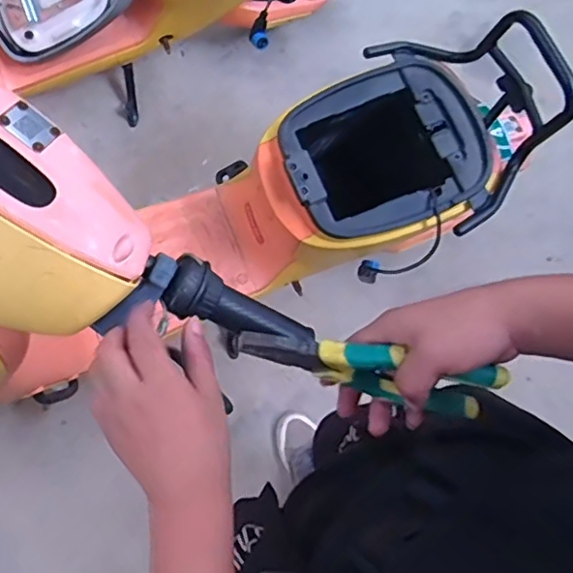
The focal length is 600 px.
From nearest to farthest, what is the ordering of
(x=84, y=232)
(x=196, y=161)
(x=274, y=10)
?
1. (x=84, y=232)
2. (x=274, y=10)
3. (x=196, y=161)

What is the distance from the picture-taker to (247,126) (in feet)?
5.335

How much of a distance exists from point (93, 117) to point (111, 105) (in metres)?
0.062

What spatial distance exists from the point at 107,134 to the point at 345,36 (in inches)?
28.72

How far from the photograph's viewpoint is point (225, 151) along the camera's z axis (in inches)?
63.26

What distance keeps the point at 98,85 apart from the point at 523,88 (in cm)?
106.2

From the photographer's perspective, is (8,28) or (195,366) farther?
(8,28)

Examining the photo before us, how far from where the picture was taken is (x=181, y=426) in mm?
435

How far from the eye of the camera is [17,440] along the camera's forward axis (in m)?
1.326

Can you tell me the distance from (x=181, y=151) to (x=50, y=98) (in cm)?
37.4

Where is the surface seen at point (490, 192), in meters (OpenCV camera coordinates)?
(0.314, -0.155, 1.007)

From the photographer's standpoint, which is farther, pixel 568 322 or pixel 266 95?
pixel 266 95

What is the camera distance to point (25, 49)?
1.224m

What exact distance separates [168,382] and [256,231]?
798 millimetres

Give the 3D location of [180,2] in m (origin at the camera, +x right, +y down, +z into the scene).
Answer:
(-0.226, -0.615, 1.222)

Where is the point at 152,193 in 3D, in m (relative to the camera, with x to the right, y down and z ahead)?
(-0.357, -0.249, 1.558)

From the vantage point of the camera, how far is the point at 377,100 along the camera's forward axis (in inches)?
39.73

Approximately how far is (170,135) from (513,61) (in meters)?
0.930

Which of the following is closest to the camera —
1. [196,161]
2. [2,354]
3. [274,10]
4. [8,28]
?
[2,354]

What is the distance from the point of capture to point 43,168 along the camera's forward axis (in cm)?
47.0

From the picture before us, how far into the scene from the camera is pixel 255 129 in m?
1.625

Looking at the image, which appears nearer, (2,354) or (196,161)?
(2,354)

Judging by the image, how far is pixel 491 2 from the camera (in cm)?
173.4
